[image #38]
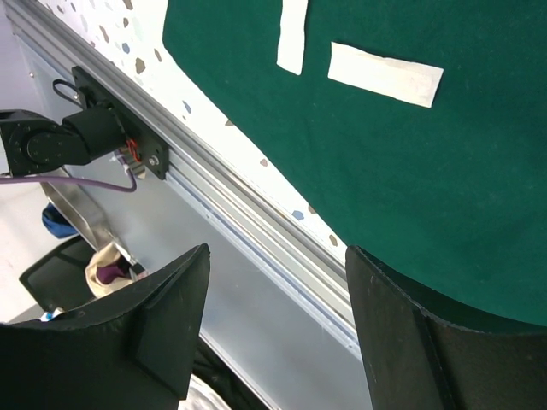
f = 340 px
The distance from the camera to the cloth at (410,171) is 23 centimetres.
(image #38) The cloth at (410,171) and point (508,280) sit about 10 centimetres from each other.
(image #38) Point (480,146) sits 19 centimetres from the camera.
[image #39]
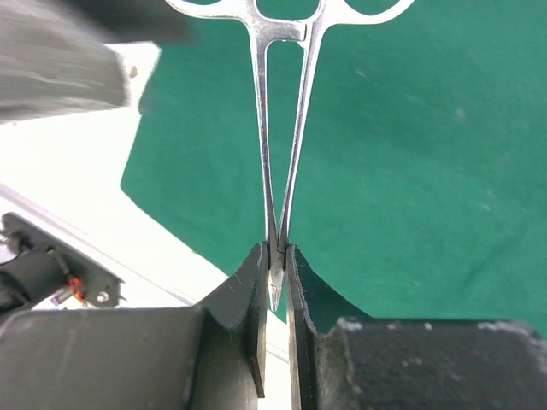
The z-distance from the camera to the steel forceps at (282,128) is 26 centimetres.
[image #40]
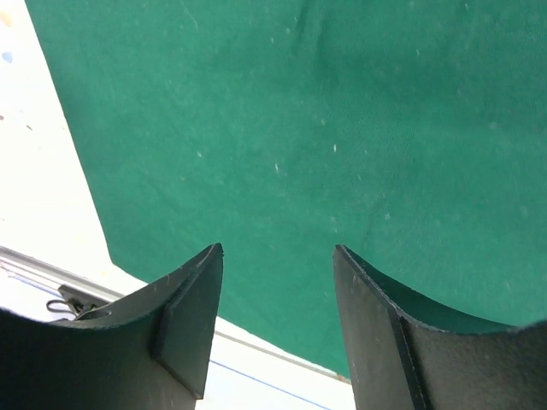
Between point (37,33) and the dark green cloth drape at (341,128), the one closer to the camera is the dark green cloth drape at (341,128).
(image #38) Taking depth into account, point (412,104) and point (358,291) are 13 centimetres apart.
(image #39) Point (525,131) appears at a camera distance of 20 centimetres.
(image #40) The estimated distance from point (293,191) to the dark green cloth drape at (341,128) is 6 centimetres.
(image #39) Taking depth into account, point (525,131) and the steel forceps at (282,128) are 16 centimetres apart.
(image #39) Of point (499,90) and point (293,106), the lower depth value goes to point (499,90).
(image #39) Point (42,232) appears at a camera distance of 45 centimetres.
